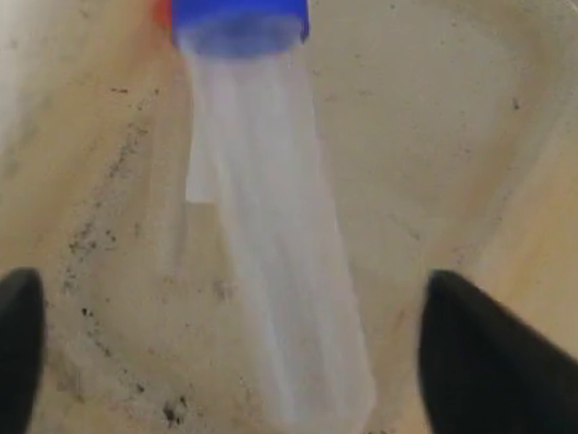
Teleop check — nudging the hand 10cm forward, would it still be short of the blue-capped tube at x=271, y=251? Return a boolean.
True
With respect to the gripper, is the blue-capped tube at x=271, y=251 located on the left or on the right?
With the gripper as reference, the blue-capped tube at x=271, y=251 sits to the right.
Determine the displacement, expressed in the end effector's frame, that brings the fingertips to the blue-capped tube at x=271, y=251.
The hand-frame displacement from the fingertips to the blue-capped tube at x=271, y=251 is 1.4cm right, 6.6cm down and 13.7cm forward.
